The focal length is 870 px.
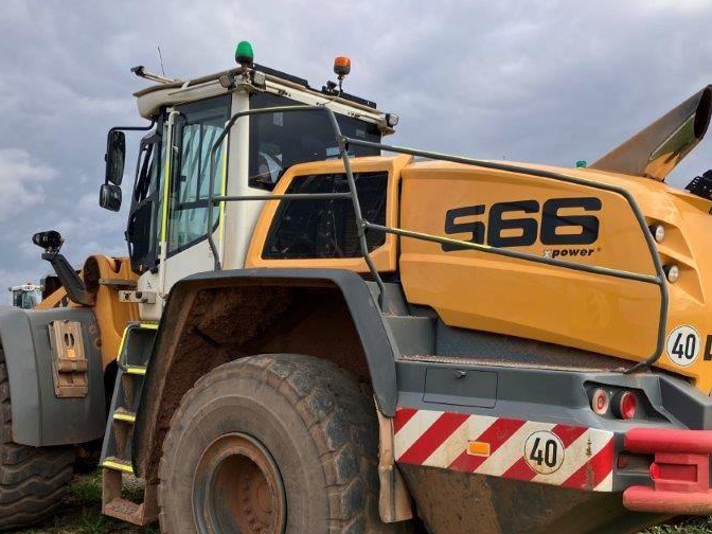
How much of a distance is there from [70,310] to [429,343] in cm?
273

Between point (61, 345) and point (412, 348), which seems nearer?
point (412, 348)

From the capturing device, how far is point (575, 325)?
10.7 feet

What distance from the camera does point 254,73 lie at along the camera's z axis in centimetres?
473

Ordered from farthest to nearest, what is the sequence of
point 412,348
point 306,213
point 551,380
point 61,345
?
point 61,345 > point 306,213 > point 412,348 > point 551,380

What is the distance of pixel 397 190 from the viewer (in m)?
3.94

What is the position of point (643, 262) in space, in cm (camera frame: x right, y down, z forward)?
(104, -2, 318)

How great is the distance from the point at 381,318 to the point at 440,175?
78 centimetres

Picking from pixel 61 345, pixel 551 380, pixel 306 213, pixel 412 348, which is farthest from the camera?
pixel 61 345

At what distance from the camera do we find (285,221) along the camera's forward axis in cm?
433

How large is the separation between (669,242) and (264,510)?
2.00 meters

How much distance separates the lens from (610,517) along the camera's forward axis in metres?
3.03

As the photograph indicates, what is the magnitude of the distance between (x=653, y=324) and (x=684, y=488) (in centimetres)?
59

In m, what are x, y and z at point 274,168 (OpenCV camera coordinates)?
(-0.44, -0.53, 4.69)

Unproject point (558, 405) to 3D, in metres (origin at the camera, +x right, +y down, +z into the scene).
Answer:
(0.68, 0.46, 2.90)

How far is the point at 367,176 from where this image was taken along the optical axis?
4064 mm

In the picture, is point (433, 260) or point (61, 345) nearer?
point (433, 260)

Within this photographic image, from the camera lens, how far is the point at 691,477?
9.28ft

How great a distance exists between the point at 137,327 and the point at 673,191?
9.10ft

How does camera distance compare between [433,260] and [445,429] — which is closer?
[445,429]

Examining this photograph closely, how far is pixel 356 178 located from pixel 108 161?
1896 millimetres

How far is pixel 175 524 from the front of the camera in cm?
382

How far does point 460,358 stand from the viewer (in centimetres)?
351
